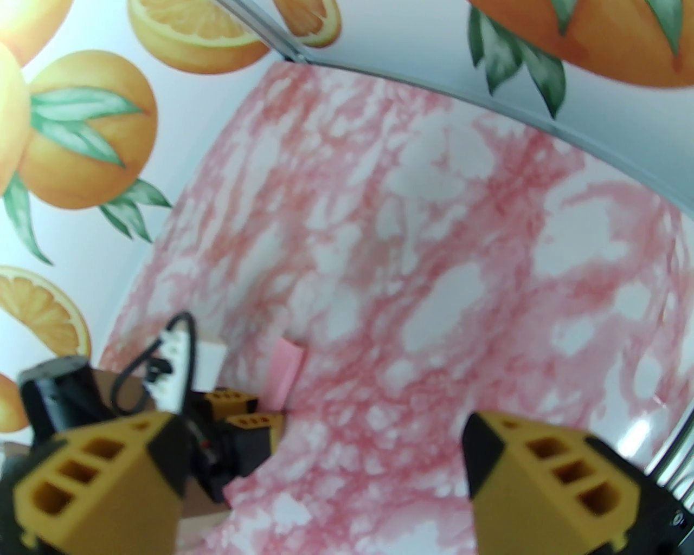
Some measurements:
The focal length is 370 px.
Can you tell how far the cutter @ 285,368 is from the camera, in metres? Tell me briefly.
=> 0.335 meters, roughly.
Can you tell how far point 275,184 is from the camera, in metres? Tell me briefly.
=> 0.432 meters, roughly.
Can you tell how far point 141,33 is from the camera, in metres? Tell me briefly.
=> 0.412 meters, roughly.
Can you tell how far point 391,489 is from the camera, in metres? Tell me briefly.
=> 0.238 meters, roughly.
Can you tell how far point 186,32 is from the camera, in metres? Tell me briefly.
=> 0.456 meters, roughly.
Can you tell how far point 573,437 is from the camera, in metres? Tell me briefly.
=> 0.060 meters, roughly.
Work out which of point 360,413 and point 115,154 is closer to the camera. Tell me briefly.
=> It's point 360,413.
